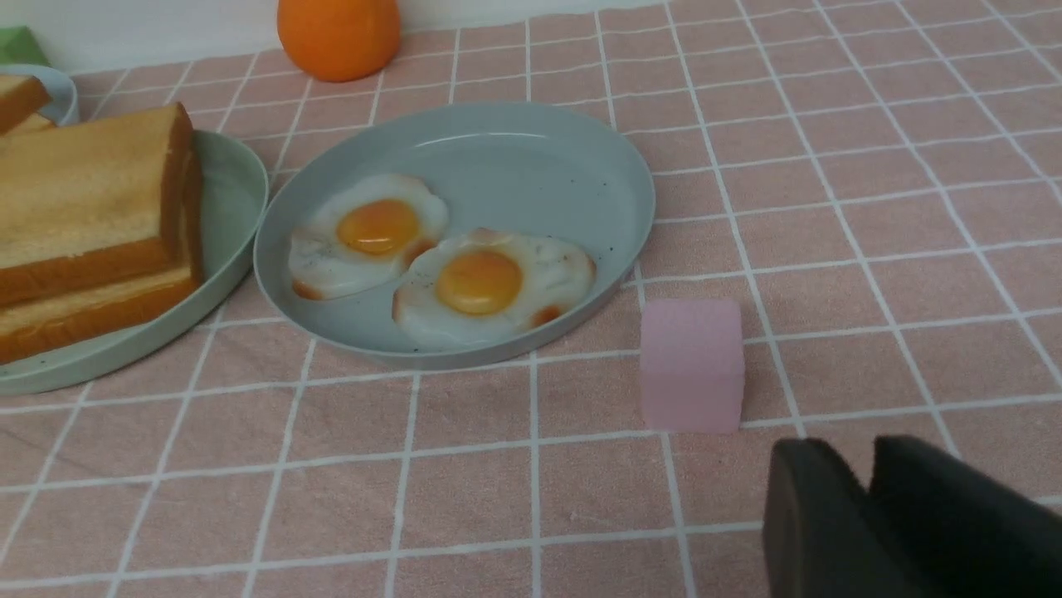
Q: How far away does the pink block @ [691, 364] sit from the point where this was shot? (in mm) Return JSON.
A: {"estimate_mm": 257}
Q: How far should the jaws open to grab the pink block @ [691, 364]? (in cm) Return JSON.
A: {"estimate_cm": 3.5}
